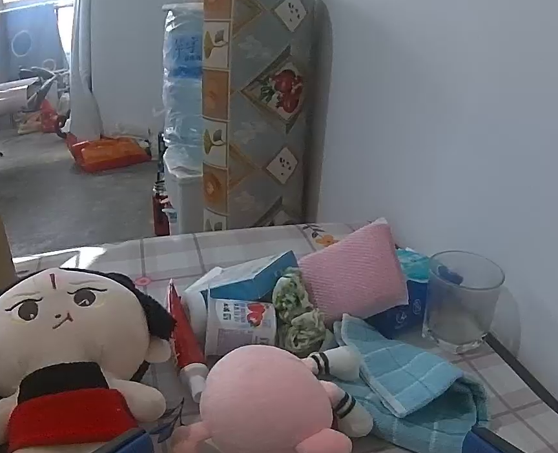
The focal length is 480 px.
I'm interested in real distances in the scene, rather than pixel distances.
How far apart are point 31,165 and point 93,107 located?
0.465 metres

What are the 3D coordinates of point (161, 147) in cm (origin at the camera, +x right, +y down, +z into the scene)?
(-59.3, -41.1, 236.8)

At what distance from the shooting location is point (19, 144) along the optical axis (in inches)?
113.04

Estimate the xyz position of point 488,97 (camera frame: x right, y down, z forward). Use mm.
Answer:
(214, -143, 459)

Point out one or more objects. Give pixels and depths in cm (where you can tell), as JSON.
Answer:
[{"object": "green floral cloth", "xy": [300, 309], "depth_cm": 39.7}, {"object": "pink plush", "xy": [268, 406], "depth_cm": 27.2}, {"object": "glass", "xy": [462, 296]}, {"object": "towel", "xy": [410, 386], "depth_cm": 32.5}, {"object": "white bottle", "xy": [239, 325], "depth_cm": 38.7}, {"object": "blue carton", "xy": [248, 273], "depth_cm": 43.5}]

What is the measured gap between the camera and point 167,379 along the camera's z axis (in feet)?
1.267

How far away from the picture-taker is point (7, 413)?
0.253 m

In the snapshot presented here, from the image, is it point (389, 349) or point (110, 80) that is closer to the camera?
point (389, 349)

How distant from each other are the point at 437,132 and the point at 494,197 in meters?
0.126

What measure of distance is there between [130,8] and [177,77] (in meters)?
1.529

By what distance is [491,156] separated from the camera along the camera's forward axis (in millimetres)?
463

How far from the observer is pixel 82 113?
244.5cm

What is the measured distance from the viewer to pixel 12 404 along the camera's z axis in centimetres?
25.8

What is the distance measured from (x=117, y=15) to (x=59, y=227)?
1.249 meters

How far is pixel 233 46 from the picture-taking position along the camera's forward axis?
2.530 ft

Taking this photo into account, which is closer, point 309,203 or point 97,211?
point 309,203

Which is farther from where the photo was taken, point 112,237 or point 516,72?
point 112,237

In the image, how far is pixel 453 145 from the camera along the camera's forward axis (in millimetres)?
527
